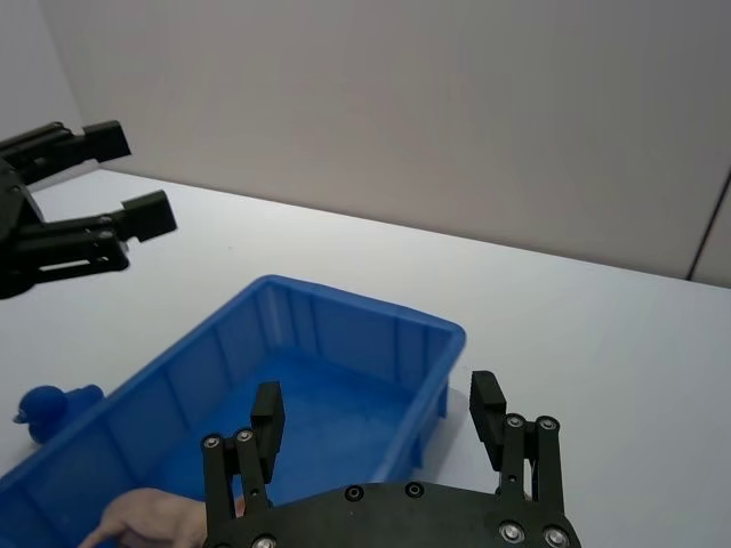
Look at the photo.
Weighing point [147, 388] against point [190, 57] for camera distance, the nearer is point [147, 388].
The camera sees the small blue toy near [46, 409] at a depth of 30.8 cm.
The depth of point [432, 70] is 46.5 cm.
